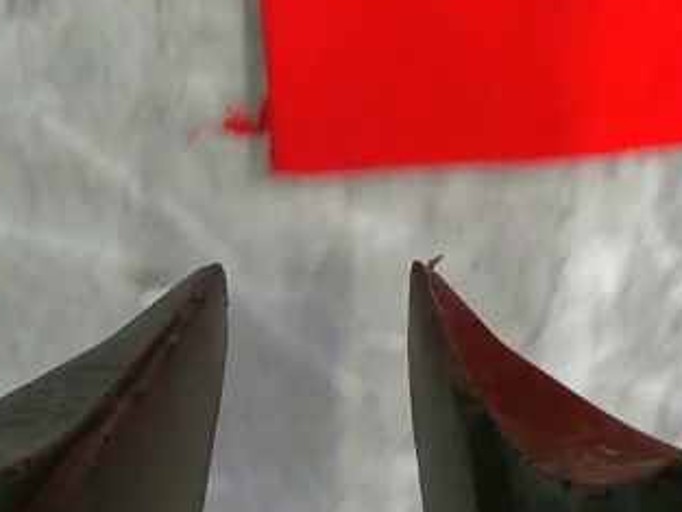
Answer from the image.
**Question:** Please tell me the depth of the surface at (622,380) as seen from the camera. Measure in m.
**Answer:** ~0.217 m.

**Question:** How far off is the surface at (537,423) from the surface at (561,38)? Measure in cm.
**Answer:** ~10.9 cm.

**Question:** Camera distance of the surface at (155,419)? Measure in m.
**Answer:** ~0.100 m.

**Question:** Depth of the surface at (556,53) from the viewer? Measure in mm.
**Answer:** ~173 mm.

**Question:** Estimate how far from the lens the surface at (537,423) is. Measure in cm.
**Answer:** ~8.4 cm.

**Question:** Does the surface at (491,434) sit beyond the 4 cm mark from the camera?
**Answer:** Yes.

